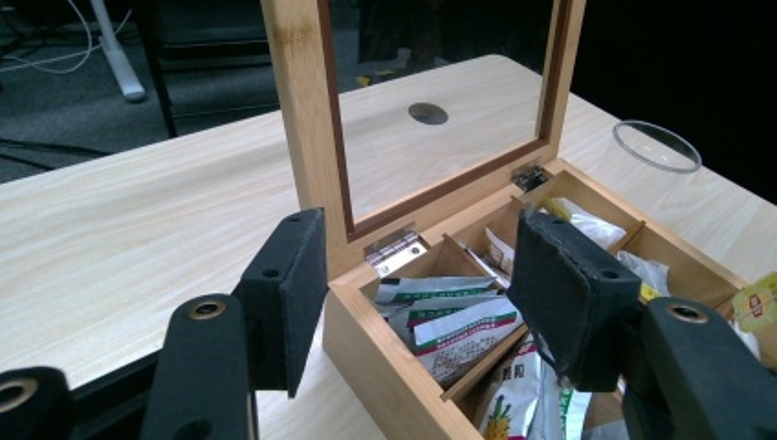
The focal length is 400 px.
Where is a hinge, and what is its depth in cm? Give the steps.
Location: (398, 248)
Endpoints: (386, 237), (402, 264)
Size in the image = sqrt((402 - 386)^2 + (264 - 237)^2) = 31 px
Physical size: about 1.8 cm
Depth = focal length * physical size / size in the image = 400 * 1.8 / 31 = 23.2 cm
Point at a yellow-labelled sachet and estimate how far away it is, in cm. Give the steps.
Location: (755, 297)
Endpoints: (755, 283), (755, 329)
Size in the image = 329 - 283 = 46 px
Physical size: about 2.9 cm
Depth = focal length * physical size / size in the image = 400 * 2.9 / 46 = 25.2 cm
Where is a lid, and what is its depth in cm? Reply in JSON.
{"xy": [409, 143], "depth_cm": 22.4}
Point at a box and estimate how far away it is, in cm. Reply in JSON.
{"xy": [481, 103], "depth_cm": 25.2}
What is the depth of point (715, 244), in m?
0.394
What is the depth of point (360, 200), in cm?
21.3
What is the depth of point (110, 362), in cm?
23.6
